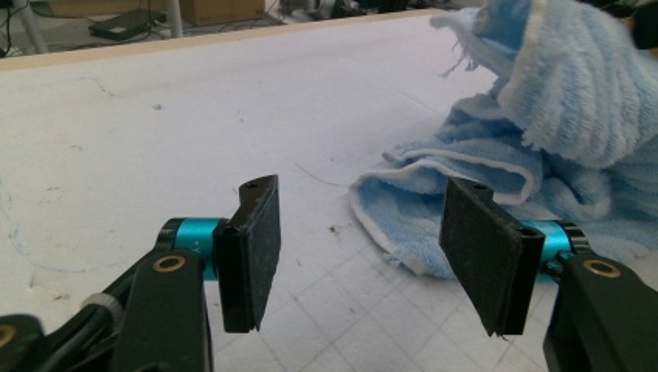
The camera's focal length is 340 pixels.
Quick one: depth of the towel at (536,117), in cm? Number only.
15.6
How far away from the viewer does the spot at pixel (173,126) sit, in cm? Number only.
22.0
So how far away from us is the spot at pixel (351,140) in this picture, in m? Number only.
0.236
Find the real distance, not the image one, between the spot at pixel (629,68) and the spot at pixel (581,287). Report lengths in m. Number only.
0.147
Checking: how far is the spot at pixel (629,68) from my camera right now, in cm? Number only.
15.2
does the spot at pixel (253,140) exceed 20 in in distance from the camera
no
